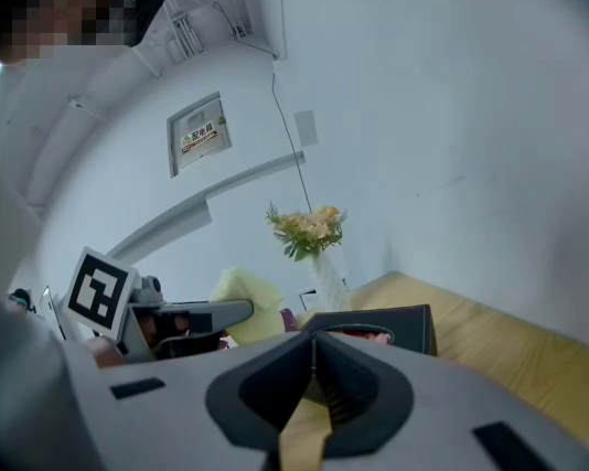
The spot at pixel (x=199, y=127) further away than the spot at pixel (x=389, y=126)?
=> yes
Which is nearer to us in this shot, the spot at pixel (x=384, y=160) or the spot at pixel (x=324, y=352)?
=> the spot at pixel (x=324, y=352)
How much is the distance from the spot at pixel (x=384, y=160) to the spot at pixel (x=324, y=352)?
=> roughly 47.7 cm
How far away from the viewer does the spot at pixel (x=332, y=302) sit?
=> roughly 37.8 cm
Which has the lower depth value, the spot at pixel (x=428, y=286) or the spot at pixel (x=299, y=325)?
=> the spot at pixel (x=428, y=286)
